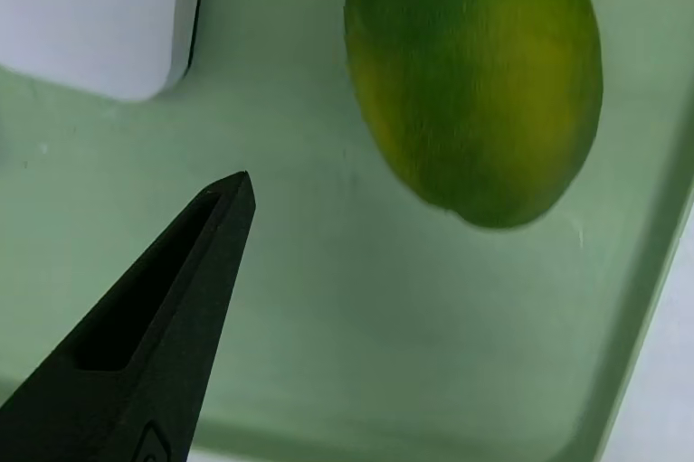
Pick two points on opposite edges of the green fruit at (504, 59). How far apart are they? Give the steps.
Physical size: about 6.3 cm
Opposite edges: (346, 68), (601, 54)
Apparent size = sqrt((601 - 346)^2 + (68 - 54)^2) = 255 px
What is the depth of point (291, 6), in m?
0.187
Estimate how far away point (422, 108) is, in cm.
13.6
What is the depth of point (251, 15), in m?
0.188
